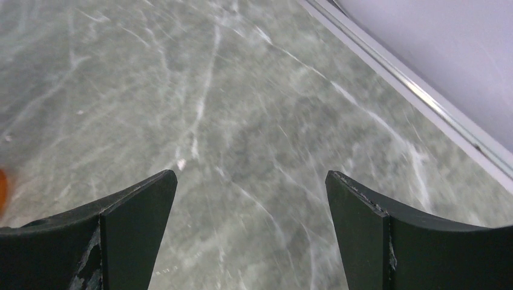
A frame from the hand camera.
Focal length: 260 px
Input: is the gripper right of the metal rail at (417, 90)
Yes or no?
Output: no
Input: what is distance of the metal rail at (417, 90) to the camera
Output: 0.236 m
